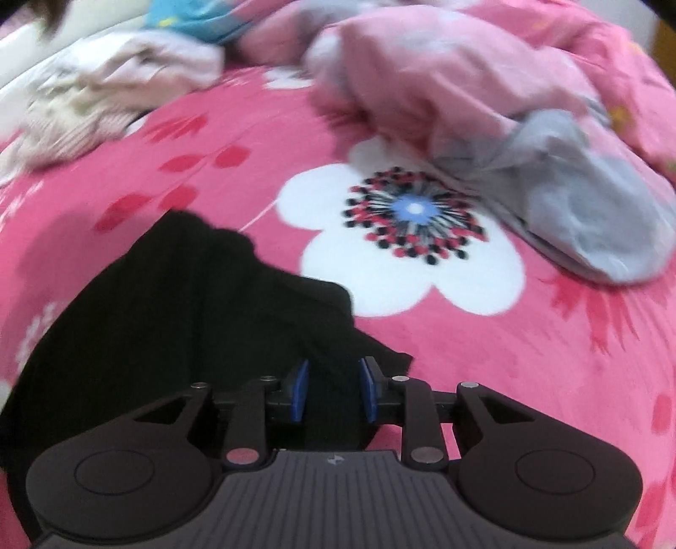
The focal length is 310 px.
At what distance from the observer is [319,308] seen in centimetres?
17.6

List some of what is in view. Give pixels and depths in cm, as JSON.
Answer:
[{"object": "crumpled pink quilt", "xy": [464, 75], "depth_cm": 19.0}, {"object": "big white flower", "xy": [401, 236], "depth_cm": 25.9}]

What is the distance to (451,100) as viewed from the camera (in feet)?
0.67

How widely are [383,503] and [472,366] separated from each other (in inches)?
6.71

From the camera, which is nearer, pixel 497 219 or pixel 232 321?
pixel 232 321

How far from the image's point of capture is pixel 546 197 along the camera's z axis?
0.736 ft

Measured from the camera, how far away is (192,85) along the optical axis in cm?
45.6

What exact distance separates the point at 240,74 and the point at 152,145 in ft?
1.02

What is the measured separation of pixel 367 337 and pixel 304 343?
1.50 inches

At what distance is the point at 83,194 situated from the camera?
306mm

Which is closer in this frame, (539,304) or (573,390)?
(573,390)

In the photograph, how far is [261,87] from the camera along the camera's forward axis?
49.4 cm

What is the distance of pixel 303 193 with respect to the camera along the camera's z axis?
0.29 meters

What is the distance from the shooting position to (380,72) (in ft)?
0.72

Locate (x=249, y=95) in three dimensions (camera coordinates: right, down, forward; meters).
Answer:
(-0.151, -0.340, 0.466)

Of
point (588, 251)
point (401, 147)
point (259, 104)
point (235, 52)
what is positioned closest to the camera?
point (588, 251)

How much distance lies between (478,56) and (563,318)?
226 mm

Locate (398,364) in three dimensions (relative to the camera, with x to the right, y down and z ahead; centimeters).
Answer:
(3.5, 4.1, 17.1)
